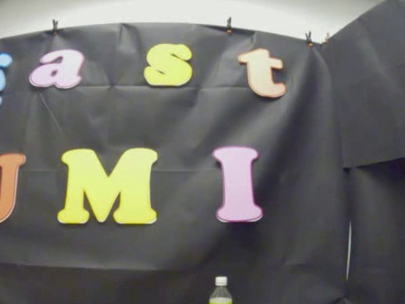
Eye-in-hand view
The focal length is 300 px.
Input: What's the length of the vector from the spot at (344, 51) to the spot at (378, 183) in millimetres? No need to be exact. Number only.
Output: 662
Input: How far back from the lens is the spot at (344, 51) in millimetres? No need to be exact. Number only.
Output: 1129
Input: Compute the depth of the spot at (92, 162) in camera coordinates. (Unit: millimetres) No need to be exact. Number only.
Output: 1006
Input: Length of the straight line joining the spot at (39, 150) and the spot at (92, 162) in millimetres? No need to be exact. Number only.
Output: 216
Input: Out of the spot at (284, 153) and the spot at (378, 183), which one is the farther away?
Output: spot at (284, 153)
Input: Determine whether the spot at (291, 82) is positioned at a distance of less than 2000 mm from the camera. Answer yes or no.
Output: Yes.
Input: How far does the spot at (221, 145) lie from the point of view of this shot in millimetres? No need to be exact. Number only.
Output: 1084
